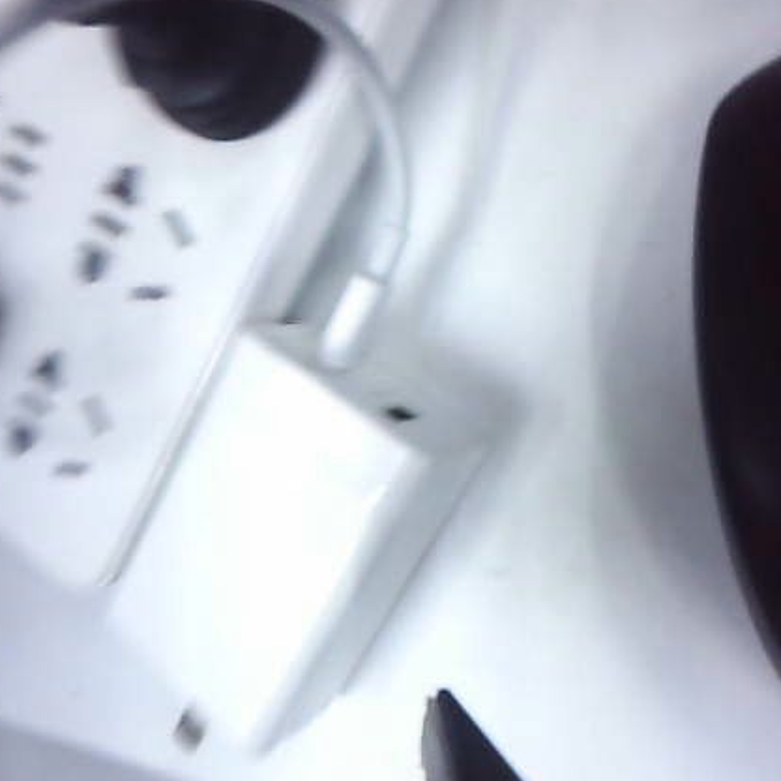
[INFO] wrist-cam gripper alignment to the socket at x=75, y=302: left: 3.5 cm / up: 0.4 cm
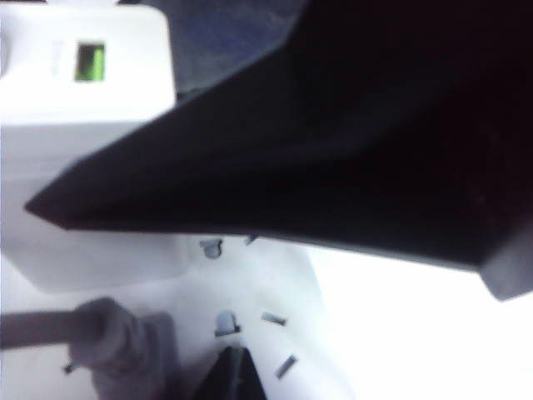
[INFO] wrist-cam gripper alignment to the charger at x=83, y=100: left: 1.8 cm / up: 6.5 cm
